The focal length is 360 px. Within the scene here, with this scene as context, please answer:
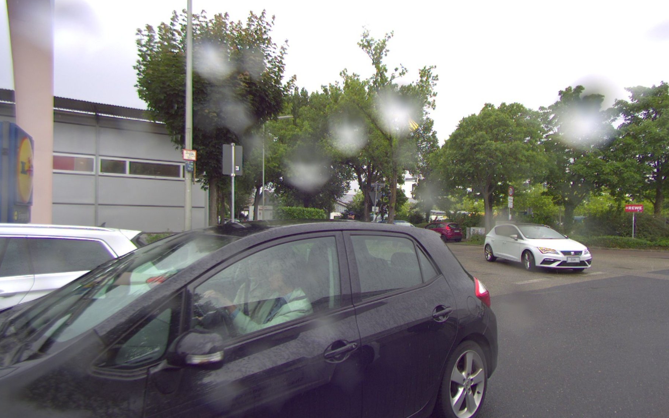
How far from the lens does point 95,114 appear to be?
1306cm

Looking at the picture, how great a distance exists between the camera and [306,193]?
47.6m

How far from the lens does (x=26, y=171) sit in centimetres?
869

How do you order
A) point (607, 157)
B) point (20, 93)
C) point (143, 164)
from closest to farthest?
point (20, 93) < point (143, 164) < point (607, 157)

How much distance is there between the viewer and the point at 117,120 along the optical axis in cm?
1362

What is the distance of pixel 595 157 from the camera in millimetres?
21235

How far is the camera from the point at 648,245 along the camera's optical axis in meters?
20.3

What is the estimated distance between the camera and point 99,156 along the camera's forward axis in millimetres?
13395

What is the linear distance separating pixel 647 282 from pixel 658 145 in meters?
18.2

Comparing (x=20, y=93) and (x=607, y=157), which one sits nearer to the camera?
(x=20, y=93)

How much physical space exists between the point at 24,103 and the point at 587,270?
1538 cm

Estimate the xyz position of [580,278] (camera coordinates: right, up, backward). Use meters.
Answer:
(6.24, -1.71, -9.08)

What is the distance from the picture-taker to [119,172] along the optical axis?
44.7 feet

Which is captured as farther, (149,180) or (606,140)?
(606,140)

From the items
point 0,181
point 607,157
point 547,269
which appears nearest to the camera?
point 0,181

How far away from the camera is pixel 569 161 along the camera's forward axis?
22739mm

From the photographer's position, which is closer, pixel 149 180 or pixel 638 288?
pixel 638 288

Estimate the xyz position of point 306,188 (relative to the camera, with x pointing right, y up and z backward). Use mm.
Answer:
(-3750, 2604, -49448)

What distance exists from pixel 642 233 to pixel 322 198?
35543mm

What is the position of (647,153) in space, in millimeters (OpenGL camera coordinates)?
(19019, 3263, -21757)

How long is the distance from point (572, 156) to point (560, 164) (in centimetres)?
286

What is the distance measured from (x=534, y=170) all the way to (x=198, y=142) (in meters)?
19.7

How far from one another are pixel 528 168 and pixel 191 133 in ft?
66.0
